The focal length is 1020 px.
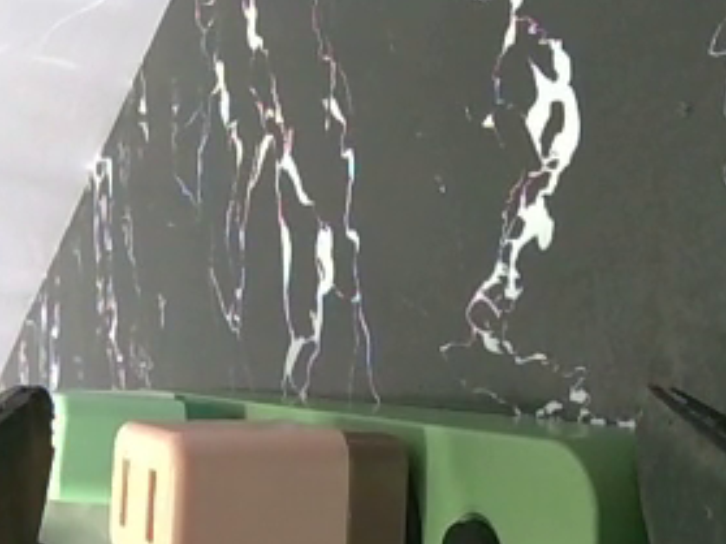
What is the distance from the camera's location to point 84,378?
55.8cm

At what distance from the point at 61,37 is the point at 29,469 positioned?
36.8 centimetres

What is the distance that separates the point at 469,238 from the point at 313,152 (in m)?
0.09

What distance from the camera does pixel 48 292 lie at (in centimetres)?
66.6

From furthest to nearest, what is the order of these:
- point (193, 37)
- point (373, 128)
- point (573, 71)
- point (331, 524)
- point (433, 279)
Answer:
point (193, 37)
point (373, 128)
point (433, 279)
point (573, 71)
point (331, 524)

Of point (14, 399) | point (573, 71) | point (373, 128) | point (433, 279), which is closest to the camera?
point (14, 399)

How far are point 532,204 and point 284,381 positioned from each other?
13.0cm

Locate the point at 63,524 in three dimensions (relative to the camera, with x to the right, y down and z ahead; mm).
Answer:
(-85, 72, 288)

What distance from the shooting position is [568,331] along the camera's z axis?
197 mm

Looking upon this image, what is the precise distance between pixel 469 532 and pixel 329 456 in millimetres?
27

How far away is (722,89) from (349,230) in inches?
5.25

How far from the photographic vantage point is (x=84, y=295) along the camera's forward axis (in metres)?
0.57

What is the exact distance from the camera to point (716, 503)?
0.380ft

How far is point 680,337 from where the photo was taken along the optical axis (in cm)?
17.2

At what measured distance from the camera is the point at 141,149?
0.48 m

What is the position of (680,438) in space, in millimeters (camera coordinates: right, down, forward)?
(40, 21, 128)

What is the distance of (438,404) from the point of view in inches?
9.34

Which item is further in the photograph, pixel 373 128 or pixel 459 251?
pixel 373 128

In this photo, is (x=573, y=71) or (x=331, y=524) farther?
(x=573, y=71)

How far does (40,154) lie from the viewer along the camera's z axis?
0.55 m

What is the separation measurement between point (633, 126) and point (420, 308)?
8.0cm

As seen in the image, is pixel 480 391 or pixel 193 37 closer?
pixel 480 391

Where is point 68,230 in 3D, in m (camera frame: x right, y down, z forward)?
(-0.179, -0.025, 0.618)
